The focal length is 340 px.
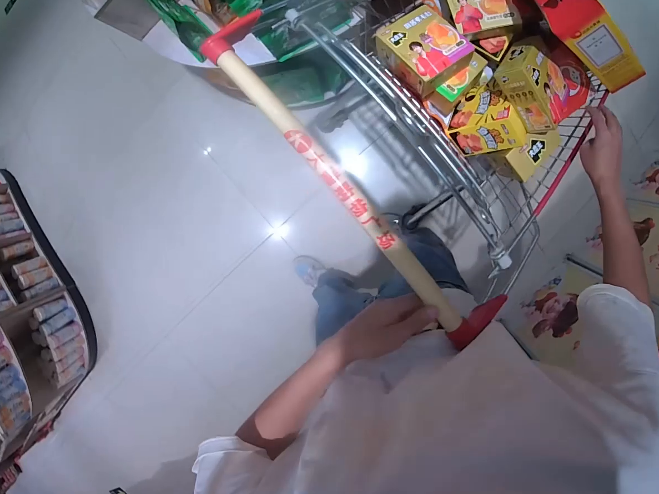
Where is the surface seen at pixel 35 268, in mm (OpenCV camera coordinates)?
(-1555, 124, 1310)

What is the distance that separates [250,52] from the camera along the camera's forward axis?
2.134 ft

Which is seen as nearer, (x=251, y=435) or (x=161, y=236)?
(x=251, y=435)

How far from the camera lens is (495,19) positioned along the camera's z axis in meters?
0.45

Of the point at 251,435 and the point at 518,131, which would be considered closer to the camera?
the point at 251,435

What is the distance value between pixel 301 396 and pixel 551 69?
663mm

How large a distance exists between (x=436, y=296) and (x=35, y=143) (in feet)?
6.67

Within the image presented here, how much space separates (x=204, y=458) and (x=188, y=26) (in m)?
0.73

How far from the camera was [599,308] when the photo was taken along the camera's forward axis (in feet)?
0.90

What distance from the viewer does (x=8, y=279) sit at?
43.98 inches

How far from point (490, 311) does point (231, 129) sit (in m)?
1.21

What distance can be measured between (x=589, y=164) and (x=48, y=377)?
2.26 metres

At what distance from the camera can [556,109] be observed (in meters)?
0.47

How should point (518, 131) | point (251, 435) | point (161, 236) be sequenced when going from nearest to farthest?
point (251, 435) < point (518, 131) < point (161, 236)

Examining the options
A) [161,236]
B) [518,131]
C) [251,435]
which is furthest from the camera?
[161,236]

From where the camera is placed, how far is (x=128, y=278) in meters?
1.47

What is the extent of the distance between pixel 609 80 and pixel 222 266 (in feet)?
5.01

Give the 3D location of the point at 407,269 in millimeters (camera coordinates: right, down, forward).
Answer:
(92, 27, 394)

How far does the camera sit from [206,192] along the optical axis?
137.9 cm

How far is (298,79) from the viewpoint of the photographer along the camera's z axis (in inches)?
38.38

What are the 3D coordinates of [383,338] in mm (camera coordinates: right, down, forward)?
(65, 109, 392)

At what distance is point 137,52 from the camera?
1.13 m
